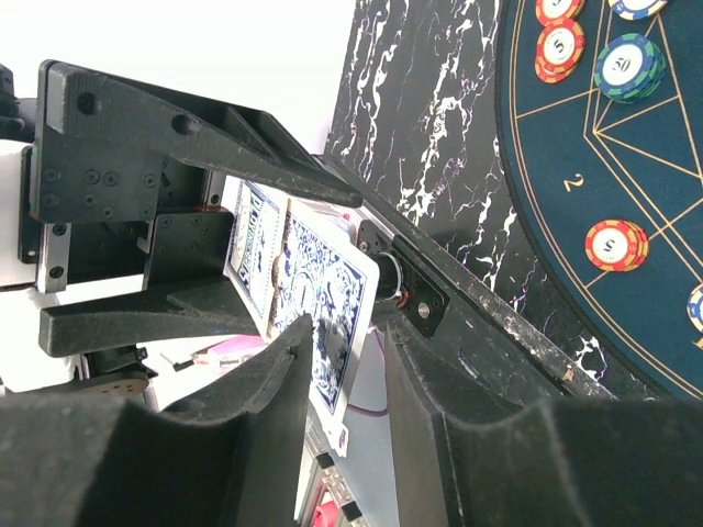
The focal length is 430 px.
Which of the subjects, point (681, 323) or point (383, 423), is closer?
point (681, 323)

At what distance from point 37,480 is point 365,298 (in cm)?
10.4

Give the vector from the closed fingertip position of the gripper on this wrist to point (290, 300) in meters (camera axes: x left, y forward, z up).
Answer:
(0.024, 0.027, 0.007)

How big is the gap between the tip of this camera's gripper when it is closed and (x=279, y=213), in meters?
0.060

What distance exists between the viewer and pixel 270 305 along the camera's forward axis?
189 mm

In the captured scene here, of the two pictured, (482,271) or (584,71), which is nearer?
(584,71)

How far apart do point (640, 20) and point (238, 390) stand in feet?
1.251

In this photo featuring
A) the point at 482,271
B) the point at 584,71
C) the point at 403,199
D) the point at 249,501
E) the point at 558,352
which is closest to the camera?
the point at 249,501

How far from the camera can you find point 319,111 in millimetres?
734

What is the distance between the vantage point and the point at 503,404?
74 millimetres

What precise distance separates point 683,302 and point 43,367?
0.533 metres

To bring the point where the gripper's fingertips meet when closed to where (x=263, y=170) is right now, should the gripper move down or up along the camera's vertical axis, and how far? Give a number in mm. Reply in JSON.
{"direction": "up", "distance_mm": 61}

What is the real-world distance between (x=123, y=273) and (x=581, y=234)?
1.135 feet

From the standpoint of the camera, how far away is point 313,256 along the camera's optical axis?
159 mm

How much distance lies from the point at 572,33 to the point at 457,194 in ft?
0.623

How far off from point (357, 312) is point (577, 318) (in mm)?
317

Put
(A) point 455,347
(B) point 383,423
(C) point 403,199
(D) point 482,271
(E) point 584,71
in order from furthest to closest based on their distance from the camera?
1. (B) point 383,423
2. (C) point 403,199
3. (A) point 455,347
4. (D) point 482,271
5. (E) point 584,71

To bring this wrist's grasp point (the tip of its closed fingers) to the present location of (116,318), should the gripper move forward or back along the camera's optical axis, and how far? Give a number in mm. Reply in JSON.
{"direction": "forward", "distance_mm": 41}

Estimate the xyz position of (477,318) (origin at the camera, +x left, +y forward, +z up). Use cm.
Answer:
(-14.1, 48.6, -5.8)

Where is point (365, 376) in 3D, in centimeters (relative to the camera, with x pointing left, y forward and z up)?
(-2.2, 70.4, -17.7)

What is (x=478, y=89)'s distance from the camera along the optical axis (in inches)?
17.49

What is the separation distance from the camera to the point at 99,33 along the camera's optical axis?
53.1 cm

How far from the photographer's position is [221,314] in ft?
0.679

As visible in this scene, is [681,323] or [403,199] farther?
[403,199]

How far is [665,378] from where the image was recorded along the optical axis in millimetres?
321

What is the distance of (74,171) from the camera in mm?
169

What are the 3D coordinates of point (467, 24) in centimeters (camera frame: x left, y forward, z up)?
(-12.0, 44.6, 25.4)
